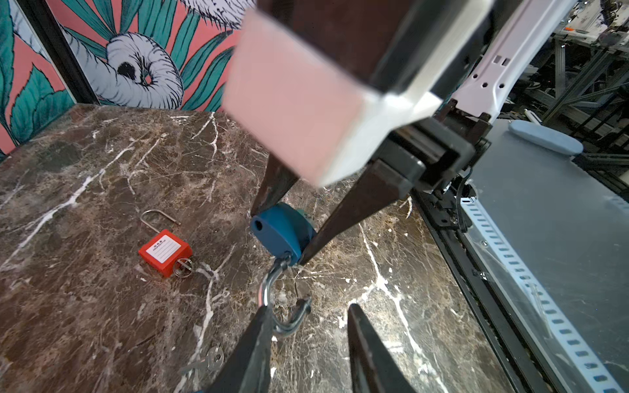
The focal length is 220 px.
the small silver key is the destination; in depth from the camera, the blue padlock goes farther
The correct sideways move for the gripper to avoid the small silver key is to the right.
In the image, the sideways direction toward the blue padlock for the gripper is left.
the on-screen vertical direction for getting the small silver key to the blue padlock is up
